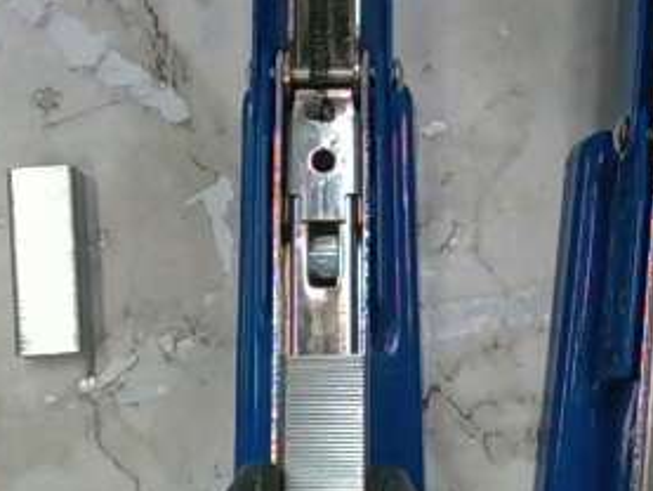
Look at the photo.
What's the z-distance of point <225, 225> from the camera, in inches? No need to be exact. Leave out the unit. 8
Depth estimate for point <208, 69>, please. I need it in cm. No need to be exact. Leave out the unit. 20
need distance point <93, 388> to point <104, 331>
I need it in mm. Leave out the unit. 11
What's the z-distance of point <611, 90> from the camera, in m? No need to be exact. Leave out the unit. 0.20
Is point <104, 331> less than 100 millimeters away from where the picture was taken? no
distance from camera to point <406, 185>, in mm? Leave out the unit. 188
